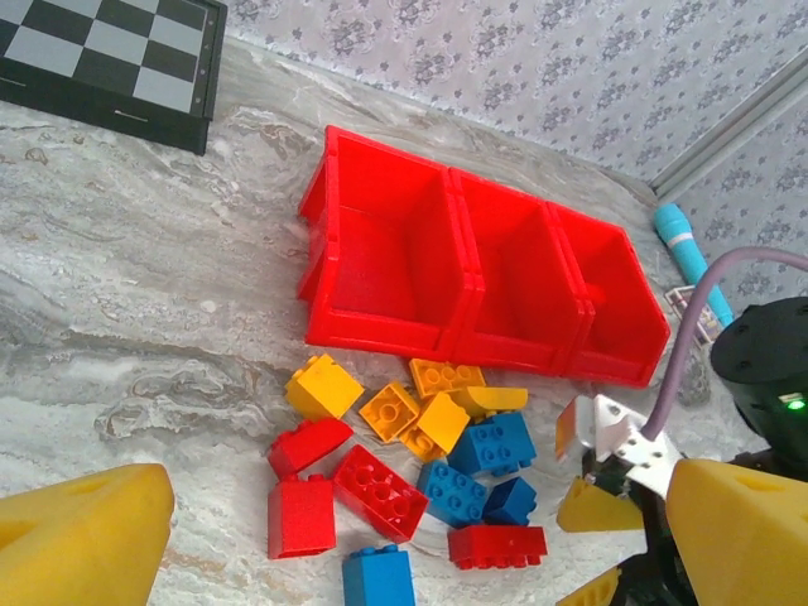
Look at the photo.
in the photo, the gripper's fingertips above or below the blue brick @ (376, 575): above
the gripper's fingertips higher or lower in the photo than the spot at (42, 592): higher
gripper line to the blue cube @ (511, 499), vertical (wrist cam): down 21.3 cm
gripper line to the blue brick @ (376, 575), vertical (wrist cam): down 19.6 cm
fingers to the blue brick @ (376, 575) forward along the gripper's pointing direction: 12.2 cm
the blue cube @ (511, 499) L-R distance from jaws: right 7.1 cm
